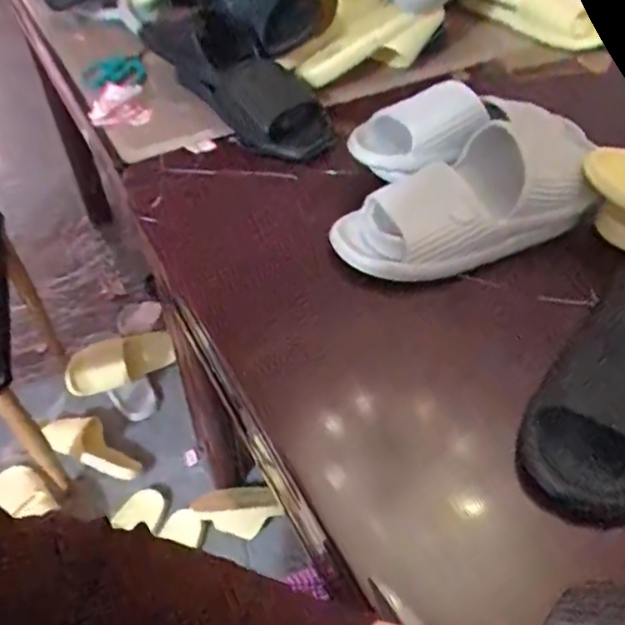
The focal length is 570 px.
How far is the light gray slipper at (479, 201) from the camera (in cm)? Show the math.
Edge pixels: (370, 276), (567, 118)
True size parallel to the image plane ~ 25.6 cm
Size in pixels = sqrt((567 - 370)**2 + (276 - 118)**2) = 253 px
Distance from the camera = focal length * true size / size in pixels = 570 * 25.6 / 253 = 57.7 cm
